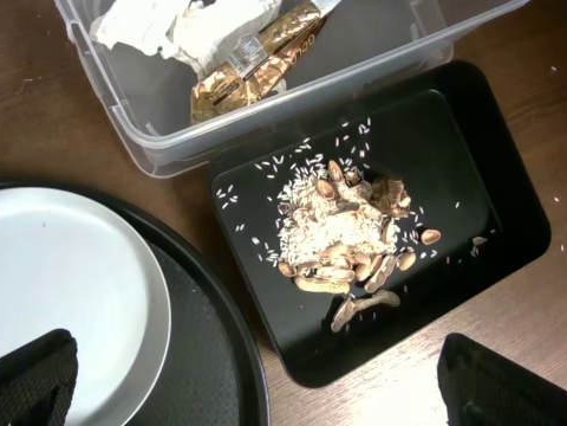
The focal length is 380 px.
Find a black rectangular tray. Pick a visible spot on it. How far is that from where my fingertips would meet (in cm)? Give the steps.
Where the fingertips would meet: at (254, 353), depth ≈ 9.5 cm
Black rectangular tray: at (438, 142), depth ≈ 36.4 cm
Ahead = object depth − fingertip depth = 36.4 − 9.5 = 26.9 cm
Right of the fingertips ≈ 17.5 cm
Down from the fingertips ≈ -10.1 cm
Straight-line distance = √(ahead² + right² + down²) = √(26.9² + 17.5² + (-10.1)²) = 33.6 cm
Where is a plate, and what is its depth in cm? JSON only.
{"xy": [26, 264], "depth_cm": 27.3}
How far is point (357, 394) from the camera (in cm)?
32.4
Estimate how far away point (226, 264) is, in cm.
31.0
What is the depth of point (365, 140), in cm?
34.7
